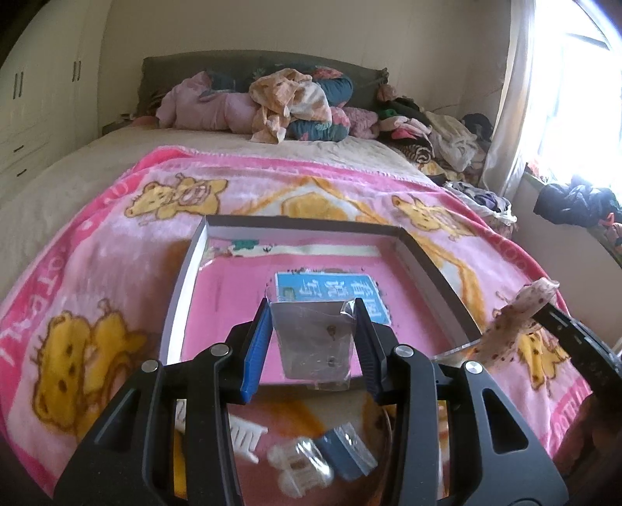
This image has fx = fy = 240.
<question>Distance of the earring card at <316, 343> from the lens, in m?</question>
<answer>0.111m</answer>
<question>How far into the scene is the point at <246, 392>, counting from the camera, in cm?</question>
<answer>6.1cm</answer>
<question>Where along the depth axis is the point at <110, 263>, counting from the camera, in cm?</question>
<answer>23.1cm</answer>
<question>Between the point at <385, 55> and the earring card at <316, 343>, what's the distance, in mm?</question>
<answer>2435mm</answer>
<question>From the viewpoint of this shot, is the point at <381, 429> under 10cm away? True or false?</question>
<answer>false</answer>
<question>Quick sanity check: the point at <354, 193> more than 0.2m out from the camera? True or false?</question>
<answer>true</answer>
